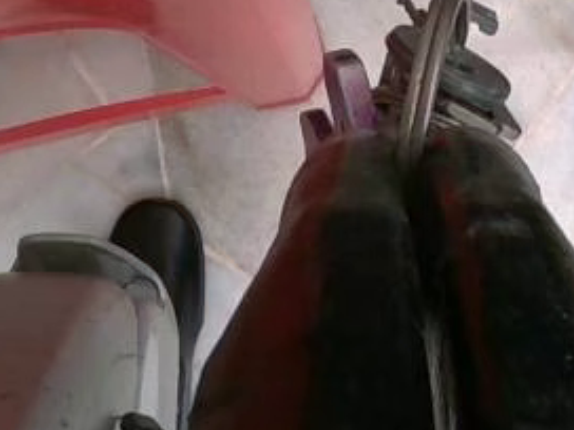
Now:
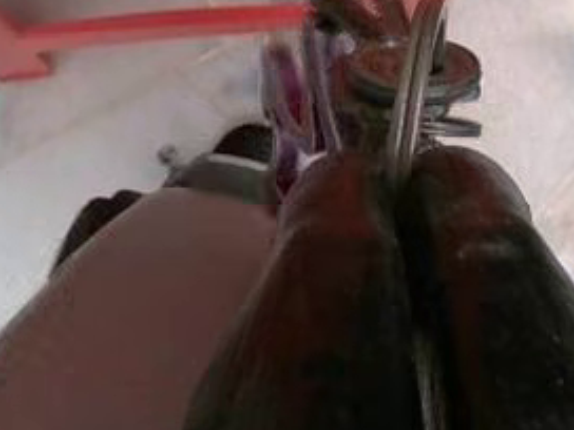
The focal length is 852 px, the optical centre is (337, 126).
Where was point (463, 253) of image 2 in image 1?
on the gripper
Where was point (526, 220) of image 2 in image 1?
on the gripper
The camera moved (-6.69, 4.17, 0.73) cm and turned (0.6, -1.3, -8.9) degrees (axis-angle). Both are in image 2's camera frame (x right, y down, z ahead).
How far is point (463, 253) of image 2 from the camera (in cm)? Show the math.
Match in image 1: it moves with the camera, so can't triangulate
Depth by eye ≈ 6.9 cm
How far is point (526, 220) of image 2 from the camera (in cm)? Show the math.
Match in image 1: it moves with the camera, so can't triangulate
Depth by eye ≈ 7.7 cm
